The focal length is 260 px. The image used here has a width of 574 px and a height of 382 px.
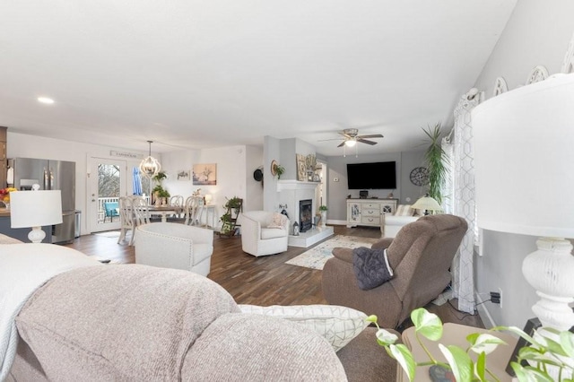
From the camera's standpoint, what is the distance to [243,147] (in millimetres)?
6684

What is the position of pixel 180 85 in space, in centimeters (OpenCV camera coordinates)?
(-115, -114, 277)

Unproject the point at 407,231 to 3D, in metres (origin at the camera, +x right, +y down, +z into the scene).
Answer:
(0.90, 0.31, 1.92)

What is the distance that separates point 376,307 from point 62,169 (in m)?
6.65

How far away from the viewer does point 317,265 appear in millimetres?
3918

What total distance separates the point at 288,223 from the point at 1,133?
542cm

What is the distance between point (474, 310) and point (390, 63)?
247cm

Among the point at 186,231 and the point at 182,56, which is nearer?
the point at 182,56

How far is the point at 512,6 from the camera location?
1592 mm

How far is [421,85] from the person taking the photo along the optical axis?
279cm

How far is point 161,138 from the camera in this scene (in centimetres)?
569

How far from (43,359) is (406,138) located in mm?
6183

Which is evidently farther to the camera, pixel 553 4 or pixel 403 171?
pixel 403 171

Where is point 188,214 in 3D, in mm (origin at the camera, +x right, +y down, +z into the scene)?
(-2101, 508, 5488)

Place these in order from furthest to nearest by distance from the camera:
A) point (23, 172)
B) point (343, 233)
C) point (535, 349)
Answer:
point (343, 233) > point (23, 172) > point (535, 349)

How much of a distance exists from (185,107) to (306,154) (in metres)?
3.23

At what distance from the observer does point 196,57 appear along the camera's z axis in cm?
219

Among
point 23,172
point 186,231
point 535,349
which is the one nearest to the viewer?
point 535,349

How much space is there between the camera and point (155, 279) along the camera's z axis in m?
0.60

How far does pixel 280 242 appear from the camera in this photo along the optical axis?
15.1 ft

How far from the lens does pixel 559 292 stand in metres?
0.62

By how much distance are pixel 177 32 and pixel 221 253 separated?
372 cm

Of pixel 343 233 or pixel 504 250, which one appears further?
pixel 343 233
